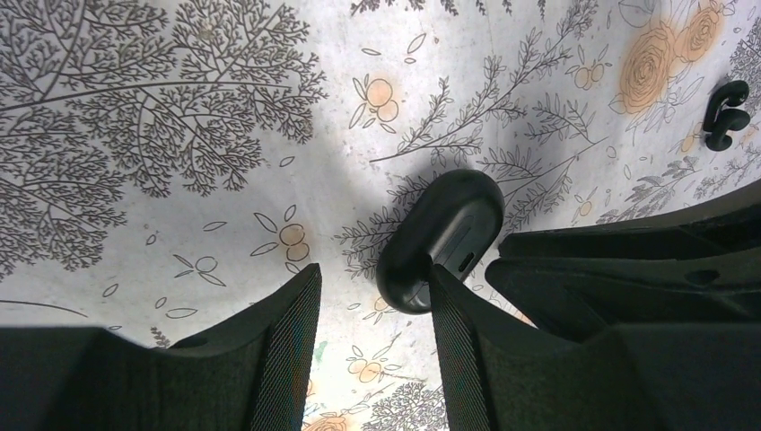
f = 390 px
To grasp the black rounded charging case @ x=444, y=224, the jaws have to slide right.
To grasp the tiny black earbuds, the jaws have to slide right.
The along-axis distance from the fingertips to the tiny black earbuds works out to 11.7 cm.
